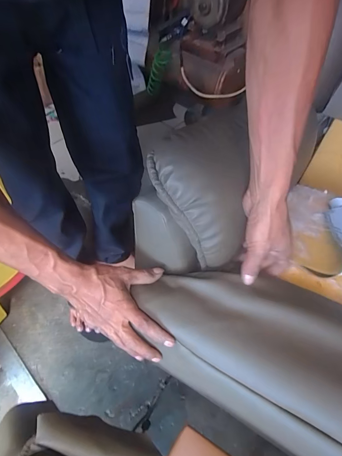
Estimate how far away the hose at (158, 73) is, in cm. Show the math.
Edges: (165, 47), (148, 93)
True size ≈ 21.7 cm
Size in the image = √((165 − 148)² + (93 − 47)²) = 49 px
Focal length ≈ 290 px
Depth = focal length × true size ÷ size in the image = 290 × 21.7 ÷ 49 = 128.4 cm
